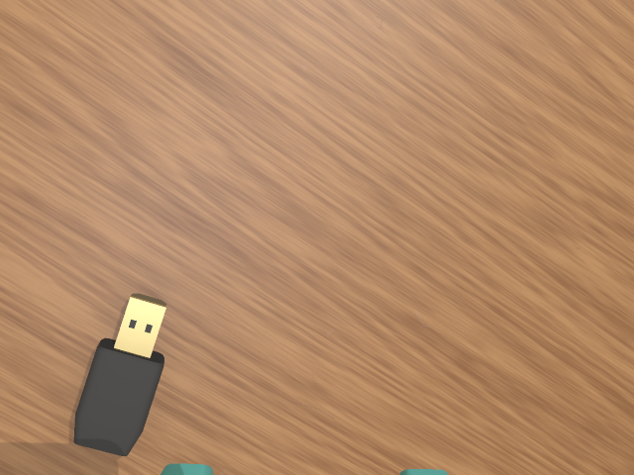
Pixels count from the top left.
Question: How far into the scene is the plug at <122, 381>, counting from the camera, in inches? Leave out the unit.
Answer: 6.0

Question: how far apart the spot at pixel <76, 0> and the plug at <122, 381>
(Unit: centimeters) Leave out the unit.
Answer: 8.4

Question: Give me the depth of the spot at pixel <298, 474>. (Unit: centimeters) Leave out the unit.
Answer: 17.2

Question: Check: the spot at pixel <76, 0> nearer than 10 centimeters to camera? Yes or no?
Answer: no

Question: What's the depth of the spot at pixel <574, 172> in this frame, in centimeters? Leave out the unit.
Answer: 18.1

